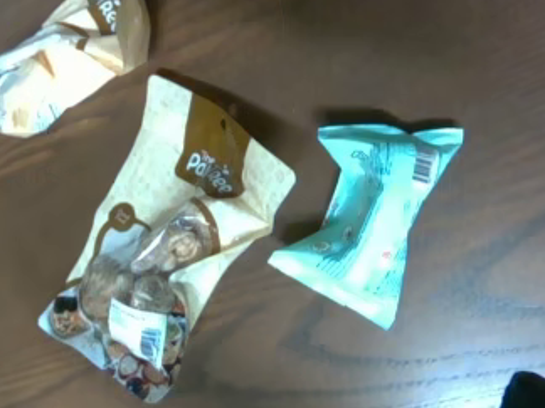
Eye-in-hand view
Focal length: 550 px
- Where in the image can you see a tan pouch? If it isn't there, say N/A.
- (169, 251)
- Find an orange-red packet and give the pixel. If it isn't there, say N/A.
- N/A
